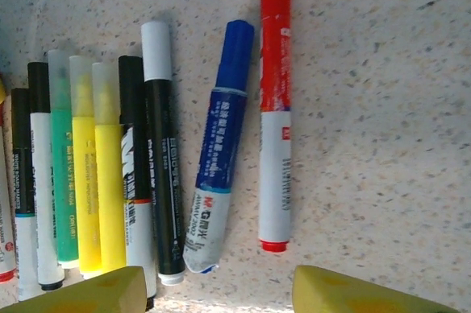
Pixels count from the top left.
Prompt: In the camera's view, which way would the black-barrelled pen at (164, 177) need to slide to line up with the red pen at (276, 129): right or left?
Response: Right.

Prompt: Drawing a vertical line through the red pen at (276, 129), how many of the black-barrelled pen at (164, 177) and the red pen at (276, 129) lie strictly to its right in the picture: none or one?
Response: None.

